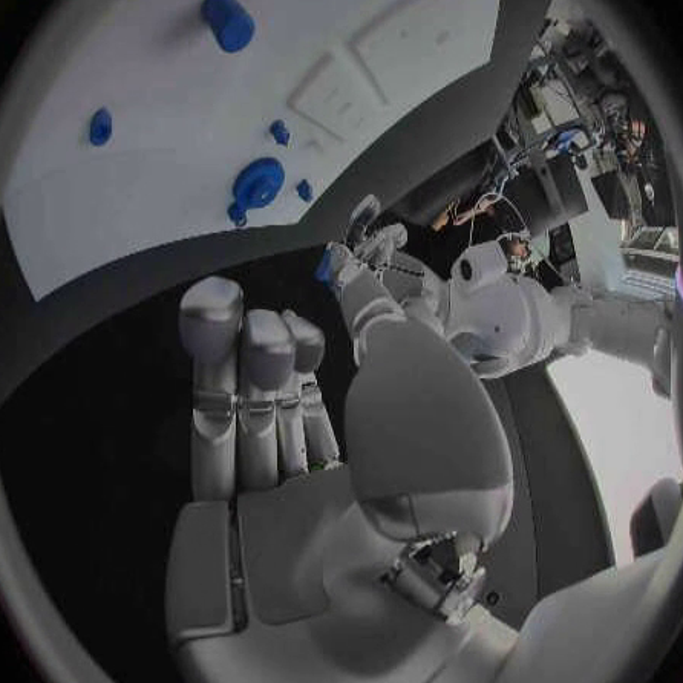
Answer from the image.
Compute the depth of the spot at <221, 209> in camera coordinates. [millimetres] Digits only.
196
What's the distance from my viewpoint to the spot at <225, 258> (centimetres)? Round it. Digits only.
31
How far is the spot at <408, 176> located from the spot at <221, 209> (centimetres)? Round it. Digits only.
48
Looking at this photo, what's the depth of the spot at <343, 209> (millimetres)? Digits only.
461
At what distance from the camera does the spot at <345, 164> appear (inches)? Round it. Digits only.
11
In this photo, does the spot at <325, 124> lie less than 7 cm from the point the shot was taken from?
No.
